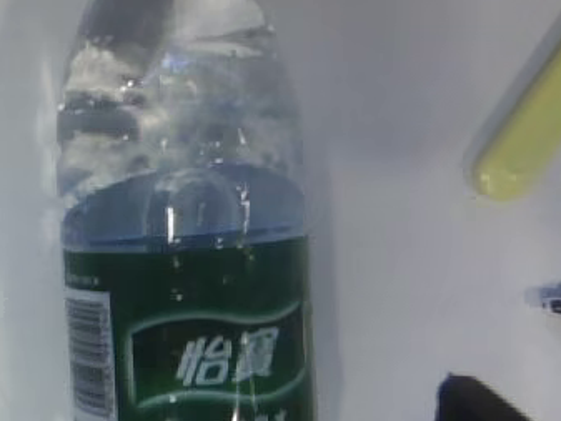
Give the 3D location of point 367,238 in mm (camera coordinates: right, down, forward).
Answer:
(25, 8, 239)

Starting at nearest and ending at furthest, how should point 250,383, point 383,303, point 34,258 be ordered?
point 250,383 < point 34,258 < point 383,303

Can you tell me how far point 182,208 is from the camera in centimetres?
17.4

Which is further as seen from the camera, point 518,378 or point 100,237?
point 518,378

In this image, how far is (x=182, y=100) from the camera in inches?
6.99

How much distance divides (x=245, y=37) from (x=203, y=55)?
0.037 ft

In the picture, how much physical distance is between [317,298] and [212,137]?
0.077 metres

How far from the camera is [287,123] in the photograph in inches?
7.44

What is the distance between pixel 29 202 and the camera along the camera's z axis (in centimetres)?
22.0

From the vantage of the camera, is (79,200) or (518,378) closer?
(79,200)

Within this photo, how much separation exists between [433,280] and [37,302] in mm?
114

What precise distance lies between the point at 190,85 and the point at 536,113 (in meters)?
0.112

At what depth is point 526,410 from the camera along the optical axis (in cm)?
25.1

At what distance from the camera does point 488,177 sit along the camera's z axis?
242 millimetres

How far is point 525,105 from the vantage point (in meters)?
0.243

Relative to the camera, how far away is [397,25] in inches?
9.38

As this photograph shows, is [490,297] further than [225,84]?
Yes

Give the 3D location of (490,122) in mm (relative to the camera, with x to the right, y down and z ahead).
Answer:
(60, -25, 245)

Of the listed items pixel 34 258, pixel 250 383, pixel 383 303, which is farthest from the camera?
pixel 383 303

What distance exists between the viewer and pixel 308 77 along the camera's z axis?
0.767 ft

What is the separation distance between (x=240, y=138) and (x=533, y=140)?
102mm

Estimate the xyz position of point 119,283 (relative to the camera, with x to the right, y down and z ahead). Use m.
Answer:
(-0.035, 0.016, 0.174)

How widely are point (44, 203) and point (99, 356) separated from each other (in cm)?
6.0
